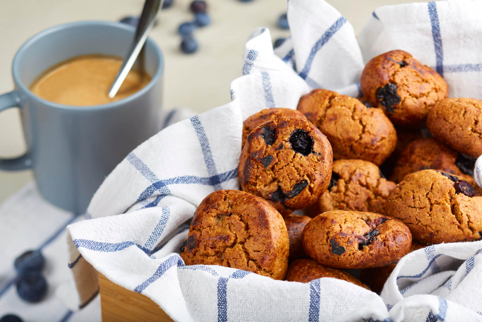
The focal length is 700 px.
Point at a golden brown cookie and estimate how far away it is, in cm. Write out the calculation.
Location: (355, 240)
Opposite edges: (302, 238), (411, 241)
Apparent size = √((411 - 302)² + (241 - 238)²) = 109 px
True size ≈ 4.6 cm
Depth = focal length × true size / apparent size = 700 × 4.6 / 109 = 29.5 cm
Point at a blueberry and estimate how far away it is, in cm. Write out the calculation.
Location: (32, 287)
Opposite edges: (27, 301), (36, 272)
Apparent size = √((36 - 27)² + (301 - 272)²) = 30 px
True size ≈ 1.8 cm
Depth = focal length × true size / apparent size = 700 × 1.8 / 30 = 42.0 cm
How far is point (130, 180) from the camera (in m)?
0.332
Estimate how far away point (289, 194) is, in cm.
31.0
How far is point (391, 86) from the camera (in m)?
0.351
